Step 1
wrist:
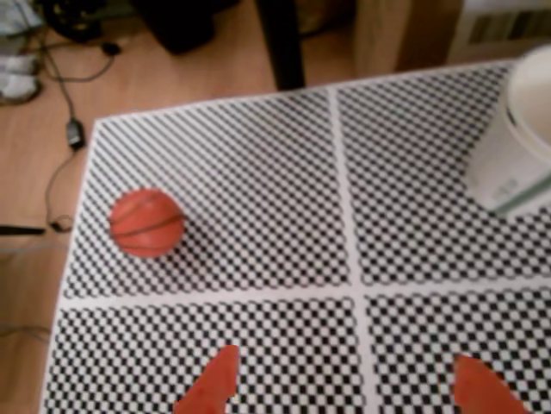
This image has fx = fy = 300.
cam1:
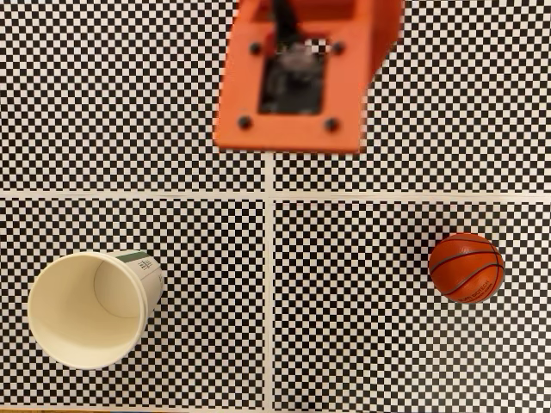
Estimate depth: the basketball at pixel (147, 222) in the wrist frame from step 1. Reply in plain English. It's 232 mm away.
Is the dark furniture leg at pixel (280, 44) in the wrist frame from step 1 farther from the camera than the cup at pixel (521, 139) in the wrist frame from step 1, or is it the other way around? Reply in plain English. I think the dark furniture leg.
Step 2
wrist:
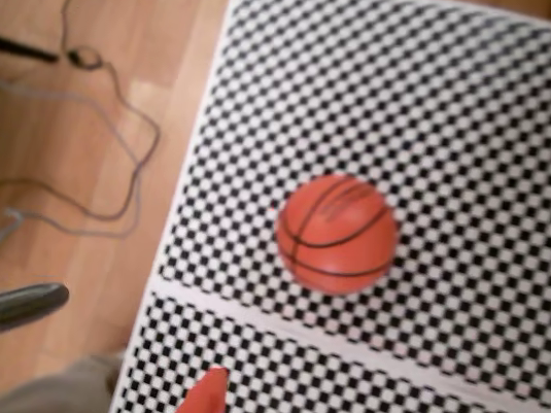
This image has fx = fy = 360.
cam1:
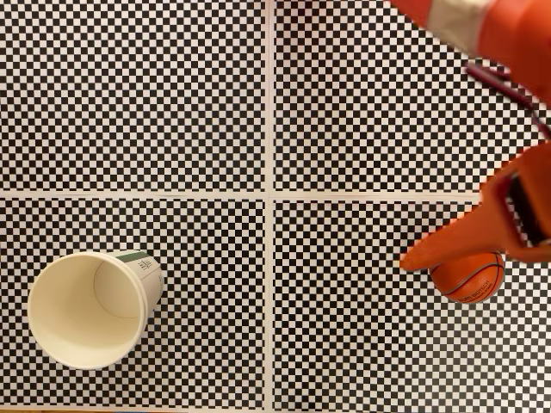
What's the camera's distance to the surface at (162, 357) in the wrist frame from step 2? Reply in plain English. It's about 227 mm away.
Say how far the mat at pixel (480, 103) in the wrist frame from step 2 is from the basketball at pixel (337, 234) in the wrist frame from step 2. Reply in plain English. My estimate is 129 mm.
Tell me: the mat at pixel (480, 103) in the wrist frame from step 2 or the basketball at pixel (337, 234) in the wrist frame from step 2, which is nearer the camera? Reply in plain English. The basketball.
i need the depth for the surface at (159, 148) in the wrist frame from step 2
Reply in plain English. The depth is 761 mm.
